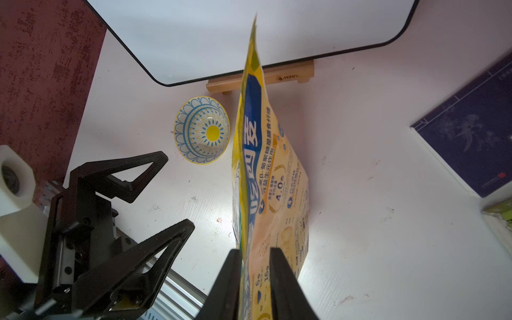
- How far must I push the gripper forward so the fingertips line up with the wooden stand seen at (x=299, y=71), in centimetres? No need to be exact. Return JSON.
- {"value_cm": 25}
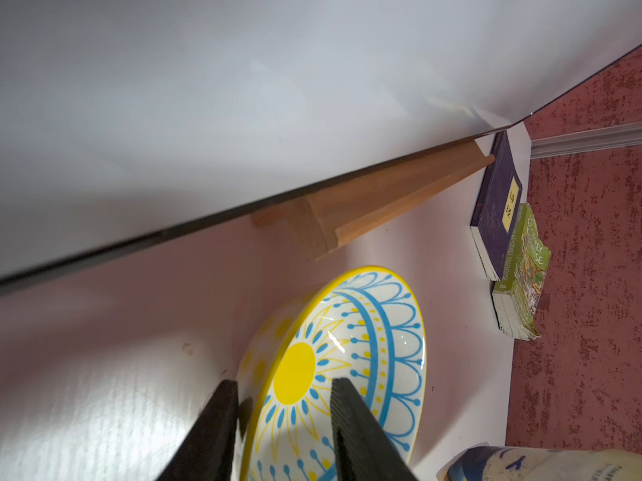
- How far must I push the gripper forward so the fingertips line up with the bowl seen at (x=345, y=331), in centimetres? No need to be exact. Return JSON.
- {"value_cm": 6}
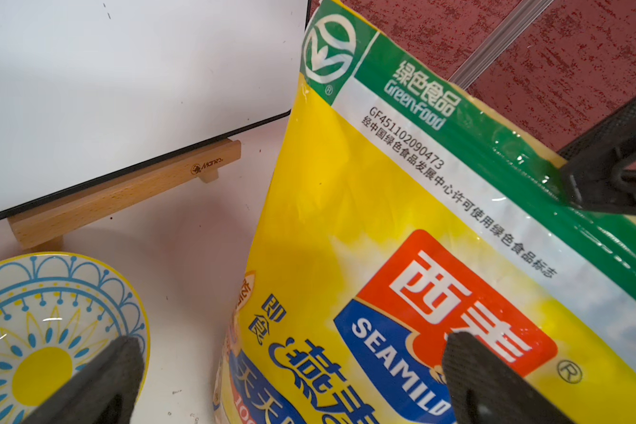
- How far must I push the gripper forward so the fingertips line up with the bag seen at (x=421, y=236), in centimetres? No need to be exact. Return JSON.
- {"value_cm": 5}
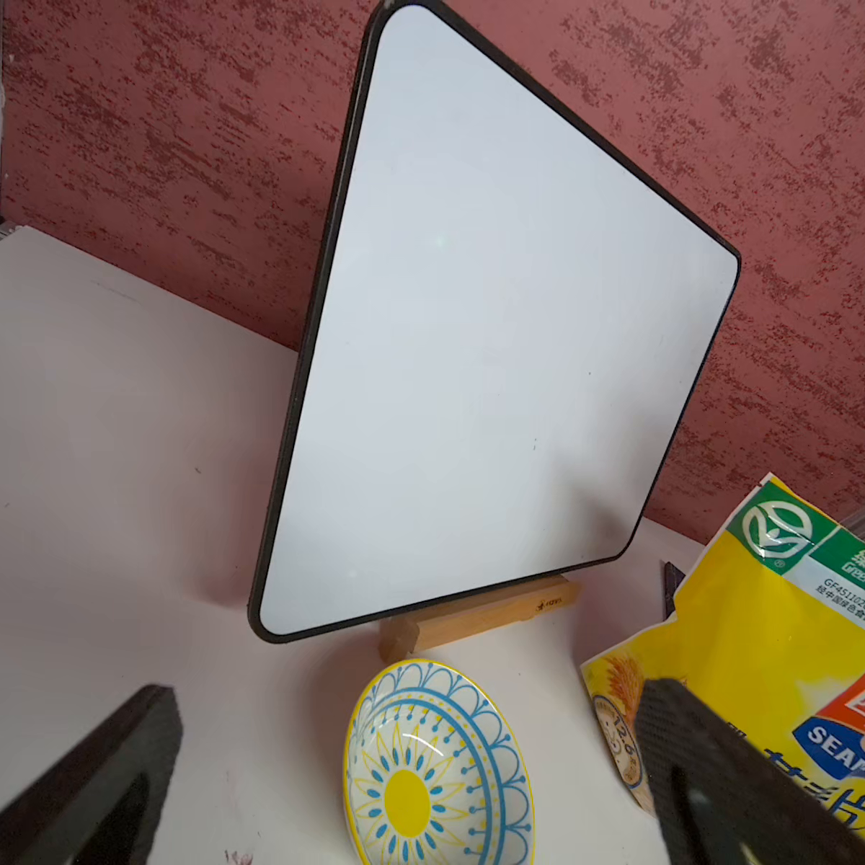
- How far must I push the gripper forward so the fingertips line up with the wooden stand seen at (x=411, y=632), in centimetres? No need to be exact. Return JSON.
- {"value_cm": 17}
